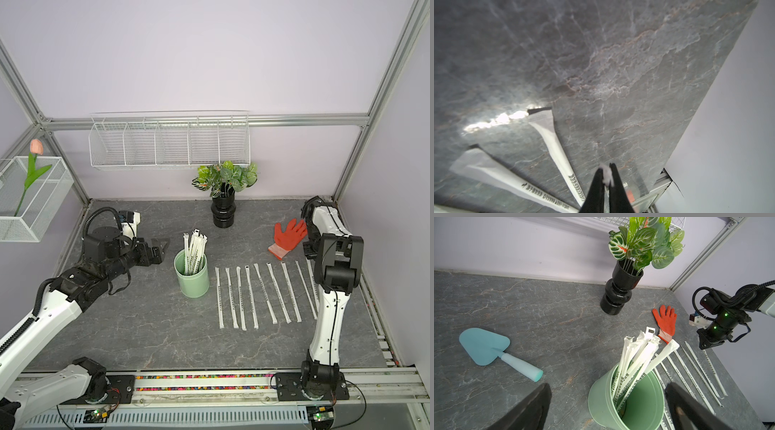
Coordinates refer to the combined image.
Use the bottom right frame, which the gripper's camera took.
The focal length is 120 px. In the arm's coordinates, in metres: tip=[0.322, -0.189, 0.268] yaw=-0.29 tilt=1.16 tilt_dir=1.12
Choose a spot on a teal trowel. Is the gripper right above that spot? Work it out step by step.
Teal trowel: at (489, 349)
Going straight down, the gripper lands at: (569, 411)
Offset right in the picture ≈ -0.209 m
Offset up in the picture ≈ 0.111 m
Picture right, in the arm's axes = (cos(yaw), sin(yaw)) = (cos(-0.29), sin(-0.29)) = (0.958, -0.286)
Picture up, in the arm's axes = (-sin(yaw), cos(yaw)) = (0.286, 0.958)
Move = offset right × picture right + offset up × picture up = -0.209 × (0.958, -0.286) + 0.111 × (0.286, 0.958) = (-0.168, 0.166) m
Goal = tip + move = (0.322, -0.189) + (-0.168, 0.166) = (0.154, -0.023) m
Distance to move = √((-0.168)² + 0.166²) = 0.236 m
Lined up (within 0.02 m)? 0.236 ≥ 0.02, so no
